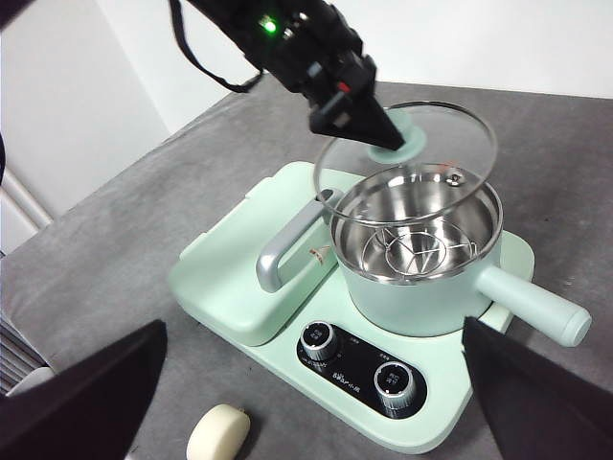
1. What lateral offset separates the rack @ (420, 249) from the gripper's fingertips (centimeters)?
9.6 cm right or so.
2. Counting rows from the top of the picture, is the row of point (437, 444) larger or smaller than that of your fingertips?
The row number is larger for point (437, 444).
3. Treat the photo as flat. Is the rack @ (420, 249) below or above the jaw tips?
In the photo, the rack @ (420, 249) is above the jaw tips.
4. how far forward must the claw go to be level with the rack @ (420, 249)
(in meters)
Looks like 0.256 m.
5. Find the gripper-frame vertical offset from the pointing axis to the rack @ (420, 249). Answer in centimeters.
You'd move 8.8 cm down.
